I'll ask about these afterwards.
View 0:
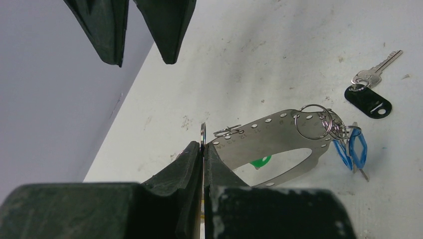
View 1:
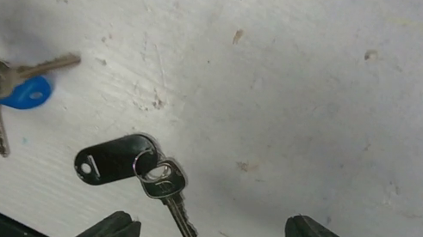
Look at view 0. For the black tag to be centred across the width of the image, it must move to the left.
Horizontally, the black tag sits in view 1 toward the left.
